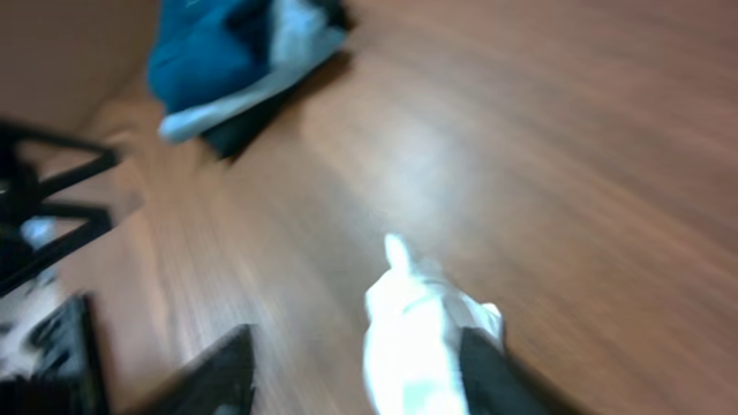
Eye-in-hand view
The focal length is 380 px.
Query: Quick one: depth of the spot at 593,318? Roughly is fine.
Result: roughly 25 cm
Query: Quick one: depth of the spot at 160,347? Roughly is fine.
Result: roughly 40 cm
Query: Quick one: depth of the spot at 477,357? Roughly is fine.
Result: roughly 8 cm
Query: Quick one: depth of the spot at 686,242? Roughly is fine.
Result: roughly 25 cm
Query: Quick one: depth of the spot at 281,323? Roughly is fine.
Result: roughly 35 cm
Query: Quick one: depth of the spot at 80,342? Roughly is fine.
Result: roughly 42 cm
